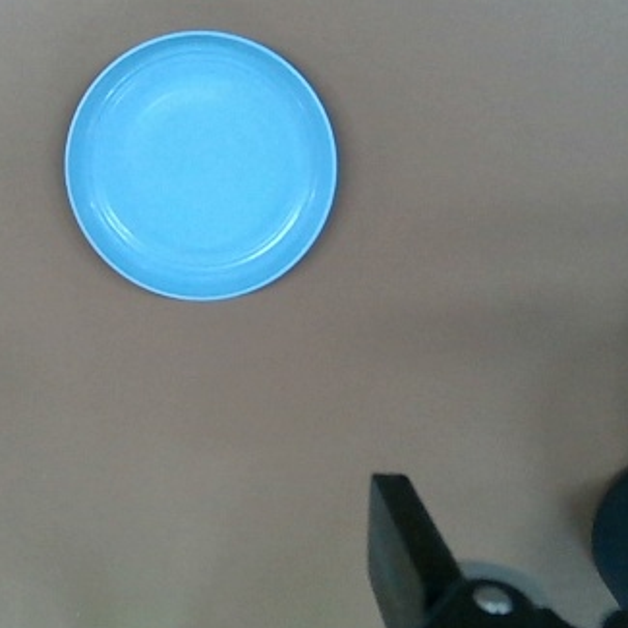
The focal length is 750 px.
[INFO] distance, fingertips to the blue plate at x=198, y=159 (centimeters): 41.9
